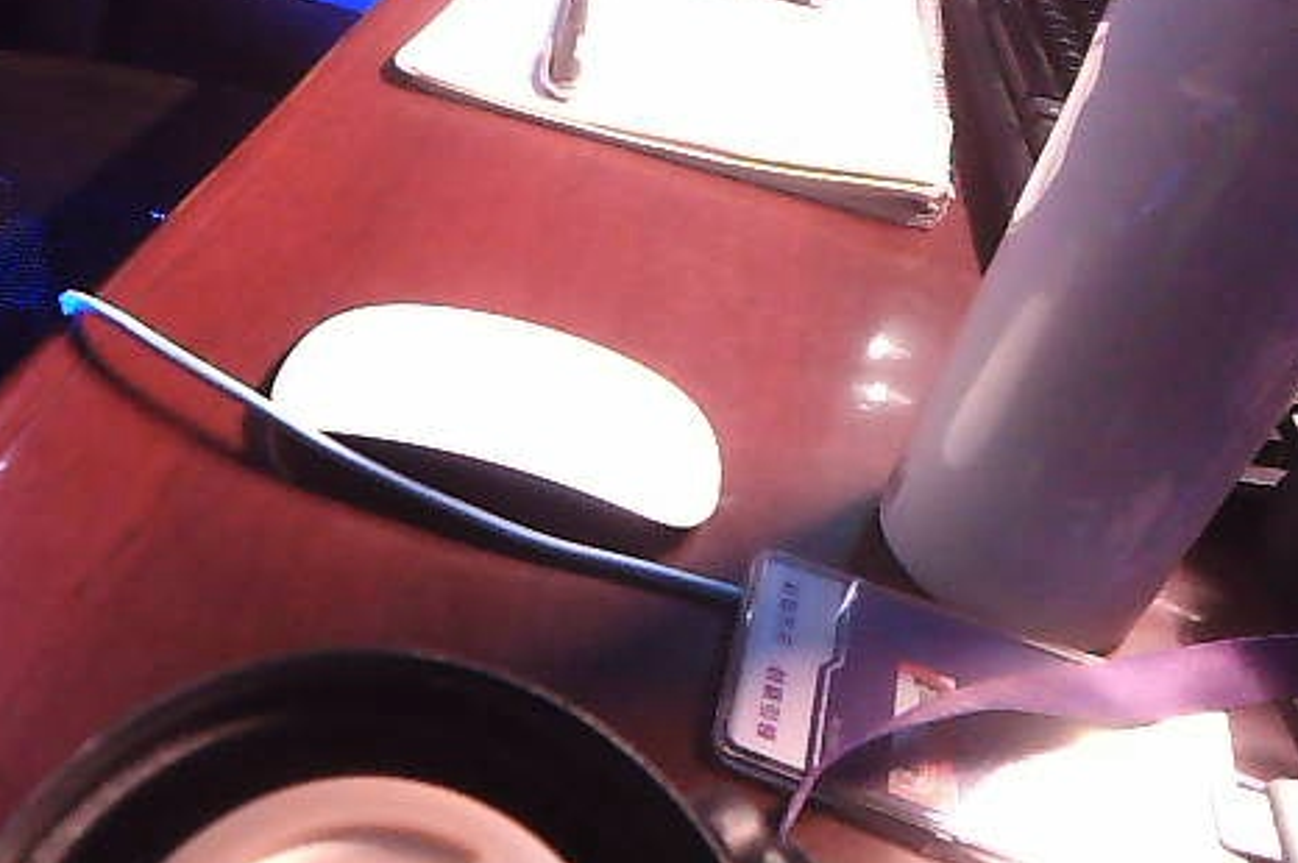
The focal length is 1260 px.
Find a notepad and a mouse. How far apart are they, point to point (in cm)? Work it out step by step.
Notepad: at (708, 73), depth ≈ 54.0 cm
Mouse: at (424, 388), depth ≈ 31.9 cm
Gap across the image ≈ 17.3 cm
Depth gap = 54.0 − 31.9 = 22.1 cm
Distance = √(gap across the image² + depth gap²) = √(17.3² + 22.1²) = 28.1 cm
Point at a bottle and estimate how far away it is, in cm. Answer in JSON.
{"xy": [1168, 285], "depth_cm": 24.6}
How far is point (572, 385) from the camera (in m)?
0.332
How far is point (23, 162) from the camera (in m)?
0.909
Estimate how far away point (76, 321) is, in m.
0.334
